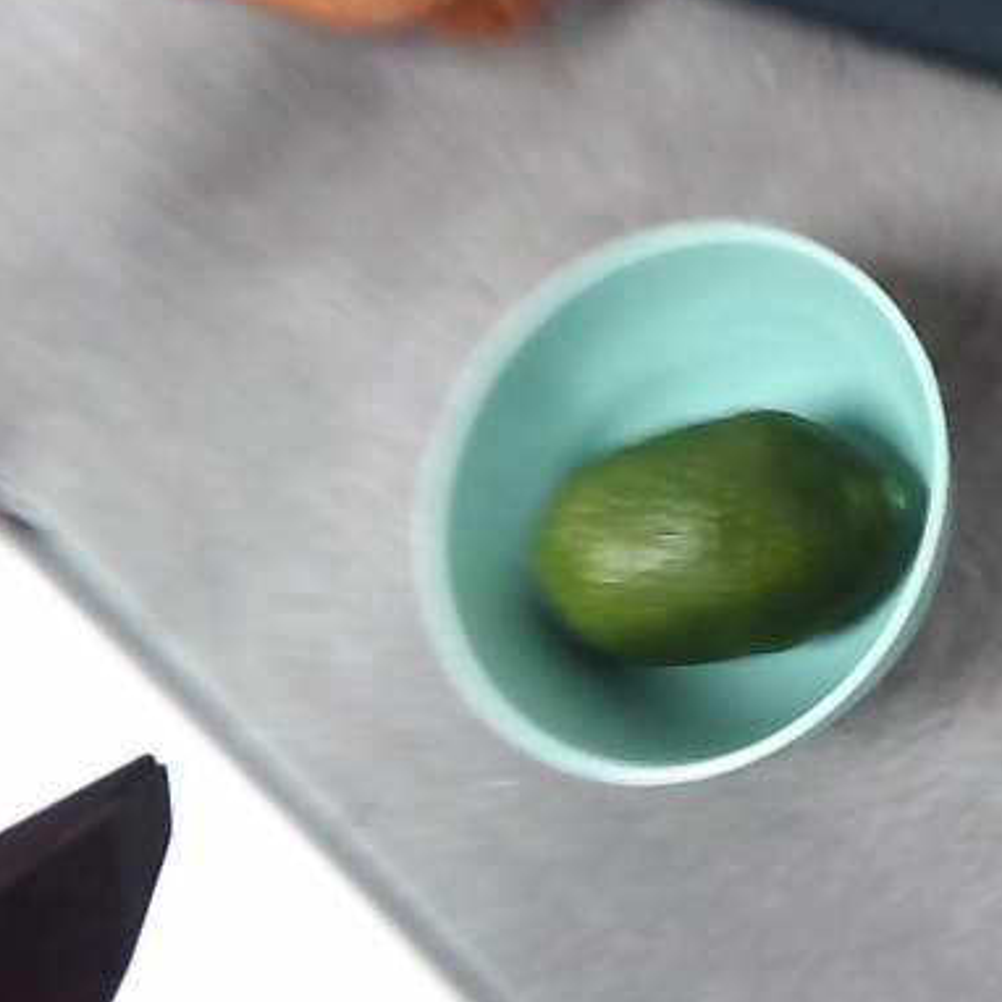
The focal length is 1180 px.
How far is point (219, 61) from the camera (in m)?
0.459
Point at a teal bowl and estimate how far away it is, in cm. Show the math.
Position in the image: (706, 318)
Opposite edges: (670, 227), (694, 780)
Size in the image = sqrt((694 - 670)^2 + (780 - 227)^2) = 554 px
Physical size: about 12.0 cm
Distance from the camera = focal length * physical size / size in the image = 1180 * 12.0 / 554 = 25.6 cm
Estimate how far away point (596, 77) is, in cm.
36.1
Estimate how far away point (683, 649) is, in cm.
27.1
